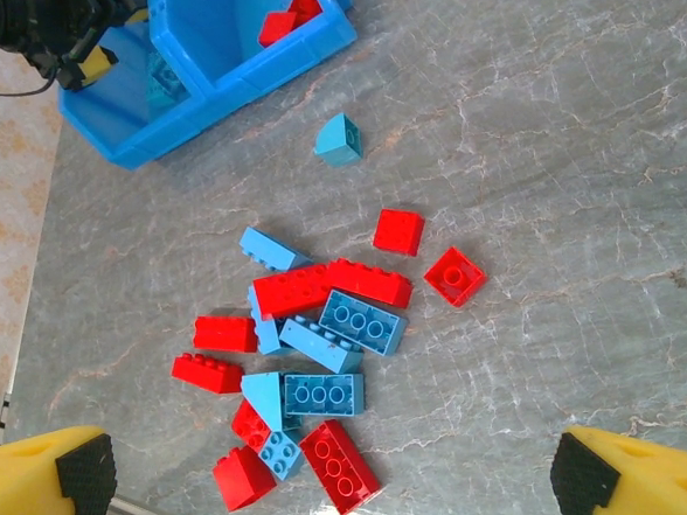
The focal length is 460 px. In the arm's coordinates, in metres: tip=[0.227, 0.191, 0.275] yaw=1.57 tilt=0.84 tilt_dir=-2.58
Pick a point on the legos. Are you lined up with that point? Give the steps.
Legos: pixel (326, 285)
Going straight down, the gripper lands at: (525, 400)
Gap right in the picture ≈ -0.144 m
Gap up in the picture ≈ 0.092 m
Picture right, in the arm's axes = (cos(yaw), sin(yaw)) = (cos(1.57), sin(1.57)) = (0.001, 1.000)
Picture up, in the arm's axes = (-sin(yaw), cos(yaw)) = (-1.000, 0.001)
Move = gap right × picture right + gap up × picture up = -0.144 × (0.001, 1.000) + 0.092 × (-1.000, 0.001) = (-0.092, -0.144) m
Goal = tip + move = (0.227, 0.191) + (-0.092, -0.144) = (0.135, 0.047) m
Distance to move = √((-0.092)² + (-0.144)²) = 0.171 m
Lined up (within 0.02 m)? 0.171 ≥ 0.02, so no
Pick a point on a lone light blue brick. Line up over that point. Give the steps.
Lone light blue brick: pixel (338, 138)
Going straight down, the gripper lands at: (525, 400)
Gap right in the picture ≈ -0.125 m
Gap up in the picture ≈ 0.216 m
Picture right, in the arm's axes = (cos(yaw), sin(yaw)) = (cos(1.57), sin(1.57)) = (0.001, 1.000)
Picture up, in the arm's axes = (-sin(yaw), cos(yaw)) = (-1.000, 0.001)
Move = gap right × picture right + gap up × picture up = -0.125 × (0.001, 1.000) + 0.216 × (-1.000, 0.001) = (-0.216, -0.125) m
Goal = tip + move = (0.227, 0.191) + (-0.216, -0.125) = (0.011, 0.066) m
Distance to move = √((-0.216)² + (-0.125)²) = 0.250 m
Lined up already (within 0.02 m)? 0.250 ≥ 0.02, so no
